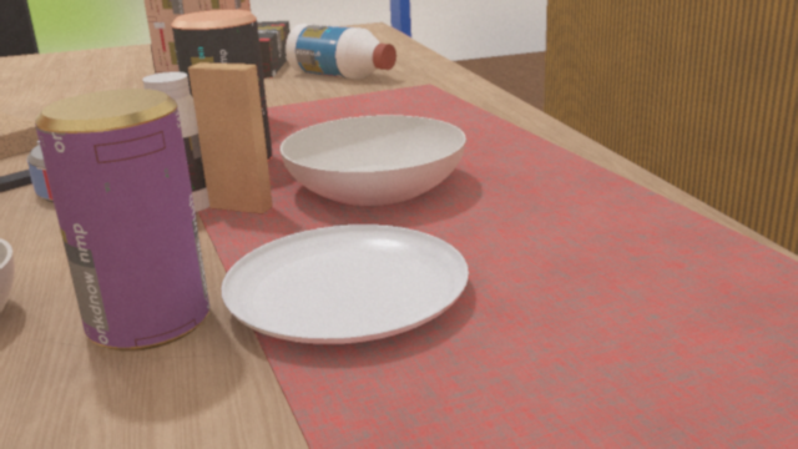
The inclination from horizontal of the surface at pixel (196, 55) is 90°.
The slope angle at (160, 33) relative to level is 90°.
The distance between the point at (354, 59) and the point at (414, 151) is 12.2 inches.
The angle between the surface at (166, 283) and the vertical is 0°.
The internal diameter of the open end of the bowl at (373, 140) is 5.3 inches.
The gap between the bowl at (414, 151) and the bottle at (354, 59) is 10.6 inches.
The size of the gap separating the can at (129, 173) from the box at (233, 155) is 4.5 inches.
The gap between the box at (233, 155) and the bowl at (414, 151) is 0.5 inches.
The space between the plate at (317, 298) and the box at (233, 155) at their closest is 2.9 inches.
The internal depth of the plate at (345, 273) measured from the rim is 0.4 inches.
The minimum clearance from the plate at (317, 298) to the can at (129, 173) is 0.3 inches.
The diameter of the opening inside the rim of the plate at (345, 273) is 5.2 inches.
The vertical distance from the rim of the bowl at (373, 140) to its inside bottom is 1.3 inches.
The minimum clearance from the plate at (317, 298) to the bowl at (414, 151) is 1.6 inches.
